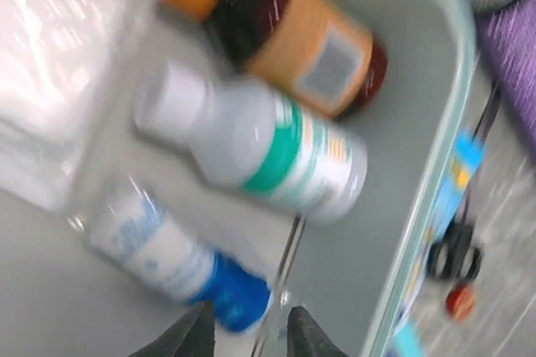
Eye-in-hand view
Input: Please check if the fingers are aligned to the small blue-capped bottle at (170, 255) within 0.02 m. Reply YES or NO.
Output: NO
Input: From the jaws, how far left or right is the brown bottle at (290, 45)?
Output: 1.3 cm to the right
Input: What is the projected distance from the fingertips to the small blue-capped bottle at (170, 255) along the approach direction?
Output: 4.7 cm
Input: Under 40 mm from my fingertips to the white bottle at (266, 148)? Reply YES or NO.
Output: NO
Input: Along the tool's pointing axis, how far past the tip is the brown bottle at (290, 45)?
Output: 10.9 cm
